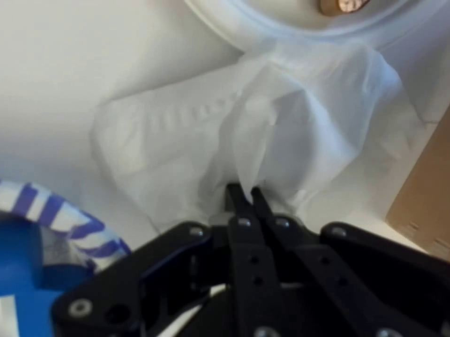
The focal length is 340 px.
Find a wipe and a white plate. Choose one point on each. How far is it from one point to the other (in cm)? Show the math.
Wipe: at (292, 123), depth ≈ 15.0 cm
White plate: at (250, 21), depth ≈ 13.2 cm
Difference in the image plane ≈ 4.3 cm
Depth difference = 15.0 − 13.2 = 1.8 cm
Straight-line distance = √(difference in the image plane² + depth difference²) = √(4.3² + 1.8²) = 4.7 cm
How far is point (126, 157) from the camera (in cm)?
15.0
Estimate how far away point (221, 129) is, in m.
0.152
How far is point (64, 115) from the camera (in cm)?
14.0
